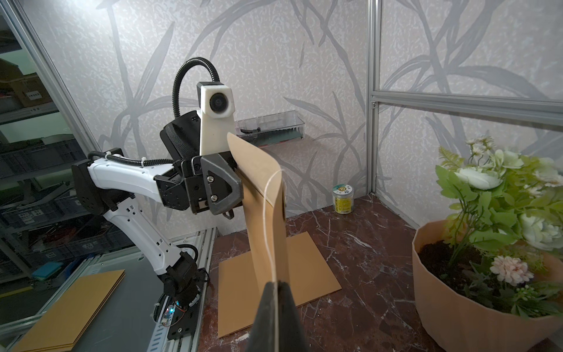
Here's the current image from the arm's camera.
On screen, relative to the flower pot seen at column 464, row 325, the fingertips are higher.
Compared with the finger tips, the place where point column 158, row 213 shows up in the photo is higher.
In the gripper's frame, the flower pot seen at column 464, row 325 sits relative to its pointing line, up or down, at 25.6 cm down.
